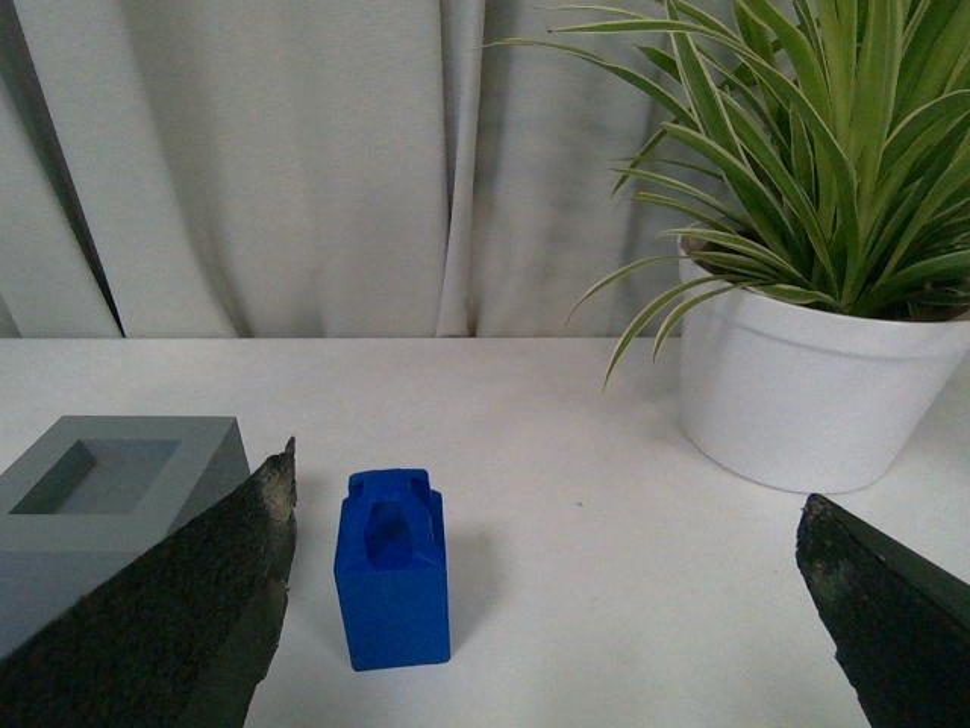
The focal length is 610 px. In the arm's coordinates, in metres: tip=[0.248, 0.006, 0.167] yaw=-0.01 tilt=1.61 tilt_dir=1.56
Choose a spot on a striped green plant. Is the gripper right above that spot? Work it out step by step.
Striped green plant: pixel (834, 197)
Going straight down, the gripper lands: below the picture
Offset right in the picture ≈ 0.191 m
Offset up in the picture ≈ 0.274 m
Picture right, in the arm's axes = (cos(yaw), sin(yaw)) = (cos(-0.01), sin(-0.01)) = (1.000, -0.010)
Picture up, in the arm's axes = (-sin(yaw), cos(yaw)) = (0.010, 1.000)
Move = offset right * picture right + offset up * picture up = 0.191 * (1.000, -0.010) + 0.274 * (0.010, 1.000) = (0.194, 0.272) m
New position = tip + move = (0.248, 0.006) + (0.194, 0.272) = (0.442, 0.278) m
Distance to move = sqrt(0.194^2 + 0.272^2) = 0.334 m
Lined up (within 0.02 m)? 0.334 >= 0.02, so no
